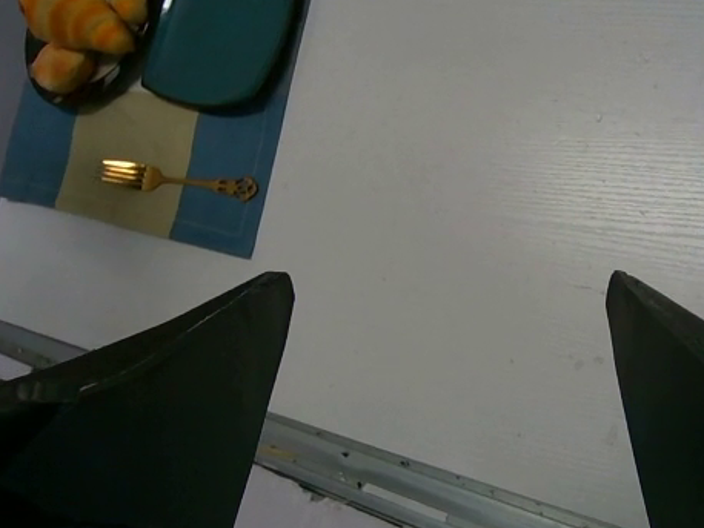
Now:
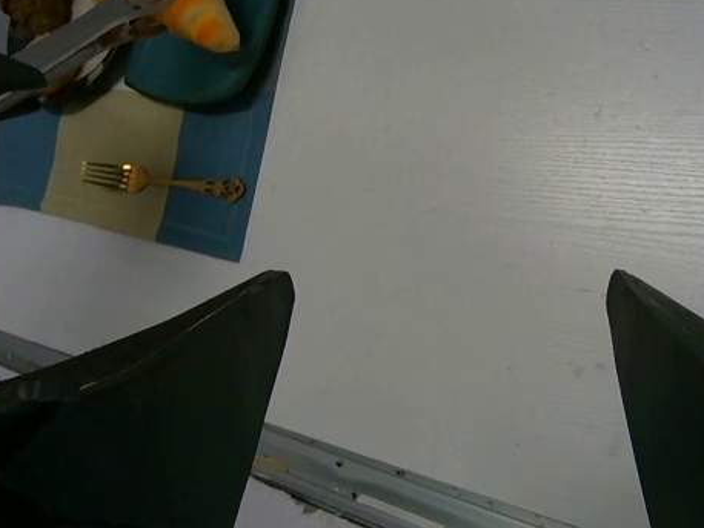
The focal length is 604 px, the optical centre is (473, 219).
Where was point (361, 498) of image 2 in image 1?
[367, 487]
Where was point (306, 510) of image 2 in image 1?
[313, 498]
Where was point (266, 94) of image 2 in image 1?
[279, 97]
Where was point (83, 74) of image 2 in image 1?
[99, 76]
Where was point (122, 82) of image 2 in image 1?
[138, 83]
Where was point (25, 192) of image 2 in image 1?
[39, 190]
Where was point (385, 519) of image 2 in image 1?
[389, 507]
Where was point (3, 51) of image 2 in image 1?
[21, 53]
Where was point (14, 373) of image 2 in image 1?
[20, 370]
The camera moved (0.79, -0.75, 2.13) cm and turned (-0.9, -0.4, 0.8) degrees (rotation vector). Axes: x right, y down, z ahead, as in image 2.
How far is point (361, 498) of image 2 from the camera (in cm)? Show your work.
In image 1: (367, 487)
Lens distortion: small
With the camera's turn undone = (367, 487) rotated by (0.9, 0.4, -0.8) degrees = (376, 477)
Parallax in y = 477 - 498 = -21 px
Pixels from centre = 477 - 219 = 258 px
Depth = (focal length * move down - pixels from centre * move ahead) / parallax = (604 * (-0.75) - 258 * 2.13) / (-21) = (-453 - 549.54) / (-21) = -1002.54 / (-21) = 47.7 cm
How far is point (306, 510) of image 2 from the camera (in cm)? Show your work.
In image 1: (313, 498)
Lens distortion: small
With the camera's turn undone = (313, 498) rotated by (0.9, 0.4, -0.8) degrees = (322, 488)
Parallax in y = 488 - 510 = -22 px
Pixels from centre = 488 - 219 = 269 px
Depth = (focal length * move down - pixels from centre * move ahead) / parallax = (604 * (-0.75) - 269 * 2.13) / (-22) = (-453 - 572.97) / (-22) = -1025.97 / (-22) = 46.6 cm
